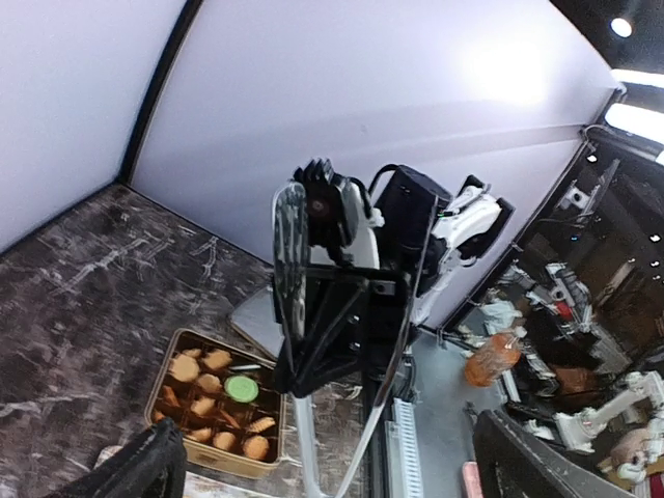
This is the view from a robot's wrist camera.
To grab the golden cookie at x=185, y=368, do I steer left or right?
The golden cookie at x=185, y=368? left.
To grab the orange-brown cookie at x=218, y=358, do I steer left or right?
The orange-brown cookie at x=218, y=358? left.
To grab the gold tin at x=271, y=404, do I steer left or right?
The gold tin at x=271, y=404? left.
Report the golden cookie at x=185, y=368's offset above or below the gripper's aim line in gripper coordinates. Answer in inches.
The up/down offset of the golden cookie at x=185, y=368 from the tool axis, in the gripper frame, is 9.7 in down.
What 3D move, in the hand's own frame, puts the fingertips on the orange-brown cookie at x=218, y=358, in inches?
You'd move 6.3 in to the left, 10.2 in down and 12.7 in forward.
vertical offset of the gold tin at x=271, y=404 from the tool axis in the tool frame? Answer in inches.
In the tool frame, the vertical correction needed to align with the gold tin at x=271, y=404 is 12.2 in down.
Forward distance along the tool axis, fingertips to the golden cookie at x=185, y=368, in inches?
11.2 in along the approach axis.
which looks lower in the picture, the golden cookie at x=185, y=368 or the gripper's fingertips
The gripper's fingertips are lower in the picture.
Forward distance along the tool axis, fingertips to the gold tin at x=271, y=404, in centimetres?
28.6 cm along the approach axis.
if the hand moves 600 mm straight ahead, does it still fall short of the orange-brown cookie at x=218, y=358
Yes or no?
No
